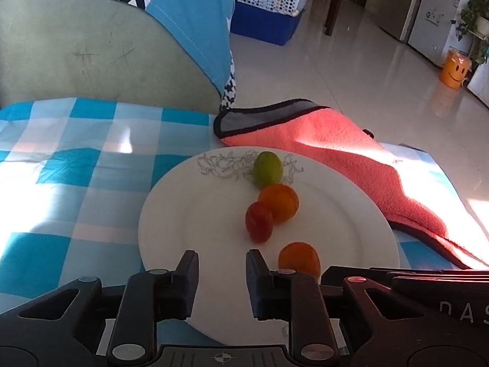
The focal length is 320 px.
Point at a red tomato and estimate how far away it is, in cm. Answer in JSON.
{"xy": [258, 216], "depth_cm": 23.4}
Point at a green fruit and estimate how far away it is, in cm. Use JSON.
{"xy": [267, 169], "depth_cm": 27.6}
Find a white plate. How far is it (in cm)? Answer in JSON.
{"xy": [195, 208], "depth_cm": 25.9}
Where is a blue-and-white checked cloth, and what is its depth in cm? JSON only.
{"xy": [40, 196], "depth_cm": 25.3}
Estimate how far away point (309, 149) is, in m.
0.333
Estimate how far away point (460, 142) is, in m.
1.242
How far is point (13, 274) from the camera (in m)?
0.191
